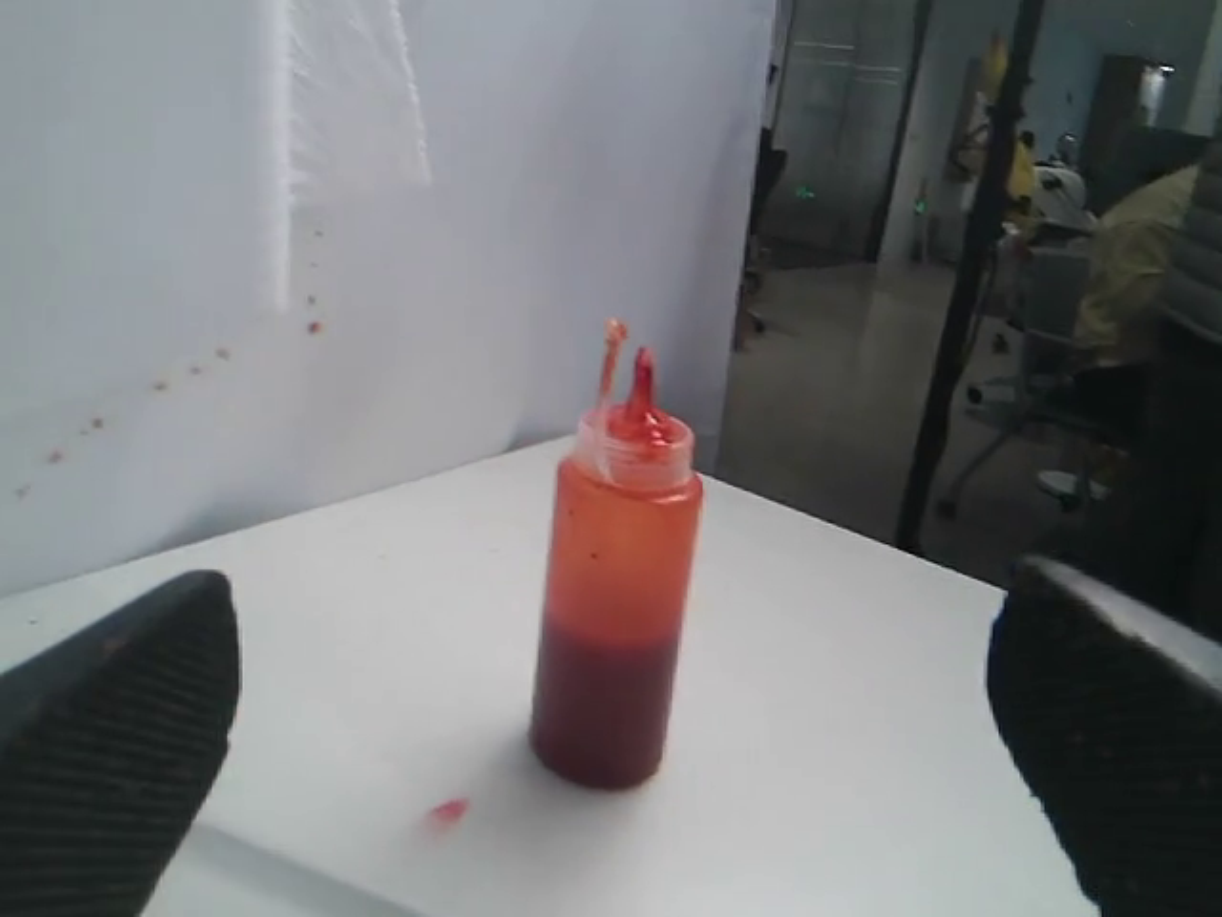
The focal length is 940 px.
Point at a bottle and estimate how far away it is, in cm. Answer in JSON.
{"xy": [615, 595], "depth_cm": 40.9}
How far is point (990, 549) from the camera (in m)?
2.166
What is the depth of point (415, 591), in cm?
58.4
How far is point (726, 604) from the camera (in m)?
0.622
